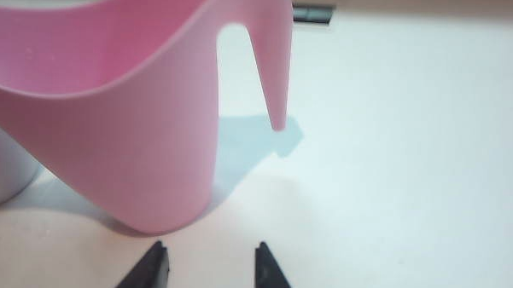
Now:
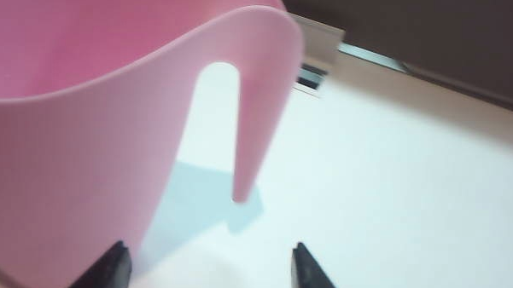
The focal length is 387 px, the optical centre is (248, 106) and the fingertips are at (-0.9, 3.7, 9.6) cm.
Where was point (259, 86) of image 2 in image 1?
[265, 34]
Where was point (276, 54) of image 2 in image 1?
[270, 6]
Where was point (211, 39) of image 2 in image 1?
[217, 10]
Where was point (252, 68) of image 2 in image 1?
[255, 23]
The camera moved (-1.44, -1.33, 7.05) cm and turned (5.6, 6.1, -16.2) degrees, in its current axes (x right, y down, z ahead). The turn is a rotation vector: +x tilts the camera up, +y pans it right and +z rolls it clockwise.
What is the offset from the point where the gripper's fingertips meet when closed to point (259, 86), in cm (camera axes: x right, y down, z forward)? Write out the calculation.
In image 1: (265, 34)
Lens distortion: small
With the camera's turn undone = (265, 34) rotated by (-5.6, -6.1, 16.2) degrees = (238, 74)
Shift in x = 238 - 259 = -21 px
Pixels from centre = 238 - 248 = -10 px
Depth = (focal length × move right - pixels from centre × move ahead) / shift = (387 × (-1.44) - (-10) × 7.05) / (-21) = (-557.28 - (-70.5)) / (-21) = -486.78 / (-21) = 23.2 cm
Right of the camera = (x - centre x) × depth / focal length = (259 - 248) × 23.2 / 387 = 0.7 cm
Down from the camera = (y - centre y) × depth / focal length = (86 - 106) × 23.2 / 387 = -1.2 cm
From the fingertips = (right, down, depth) - fingertips = (0.7, -1.2, 23.2) - (-0.9, 3.7, 9.6) = (1.6, -4.9, 13.6) cm
Between the fingers? no
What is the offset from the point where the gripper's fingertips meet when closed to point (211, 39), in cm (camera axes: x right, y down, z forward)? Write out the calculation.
In image 1: (217, 10)
Lens distortion: small, but the parallax is too slight for a reliable depth
Estimated depth ≈ 17.8 cm
Right of the camera = (x - centre x) × depth / focal length = (211 - 248) × 17.8 / 387 = -1.7 cm
Down from the camera = (y - centre y) × depth / focal length = (39 - 106) × 17.8 / 387 = -3.1 cm
From the fingertips = (right, down, depth) - fingertips = (-1.7, -3.1, 17.8) - (-0.9, 3.7, 9.6) = (-0.8, -6.8, 8.2) cm
Between the fingers? no
